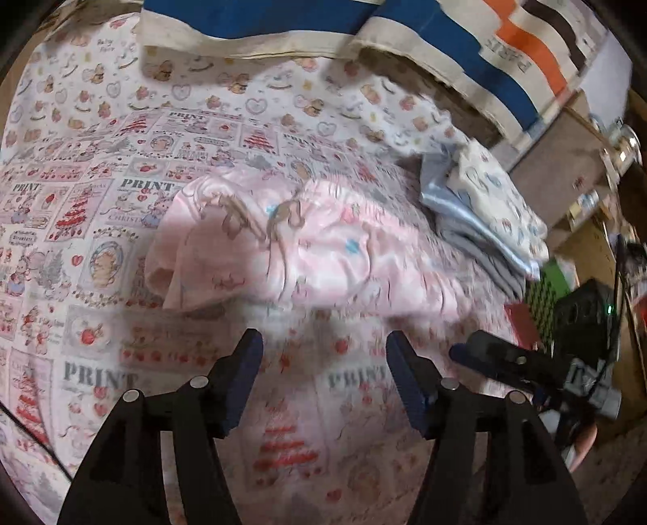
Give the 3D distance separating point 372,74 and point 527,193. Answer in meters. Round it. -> 0.52 m.
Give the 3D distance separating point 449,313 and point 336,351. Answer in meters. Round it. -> 0.11 m.
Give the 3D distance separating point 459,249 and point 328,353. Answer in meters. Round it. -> 0.31 m.
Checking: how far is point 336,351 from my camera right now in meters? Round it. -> 0.17 m.
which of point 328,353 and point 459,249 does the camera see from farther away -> Point 459,249.
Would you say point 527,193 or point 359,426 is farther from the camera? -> Point 527,193.
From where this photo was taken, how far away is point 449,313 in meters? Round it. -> 0.20 m.
